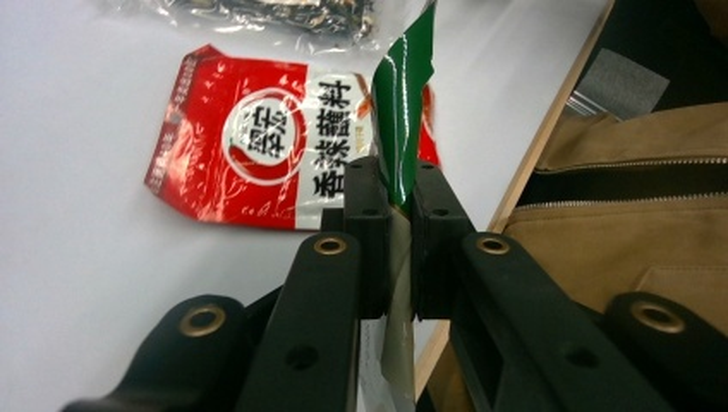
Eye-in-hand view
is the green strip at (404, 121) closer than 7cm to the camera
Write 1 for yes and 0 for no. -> 0
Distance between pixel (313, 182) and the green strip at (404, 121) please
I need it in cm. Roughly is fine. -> 19cm
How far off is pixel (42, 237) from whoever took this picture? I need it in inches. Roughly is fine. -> 9in
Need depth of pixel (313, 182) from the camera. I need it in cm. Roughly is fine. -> 28cm
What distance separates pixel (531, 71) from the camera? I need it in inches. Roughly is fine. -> 15in
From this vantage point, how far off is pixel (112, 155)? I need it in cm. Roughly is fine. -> 27cm
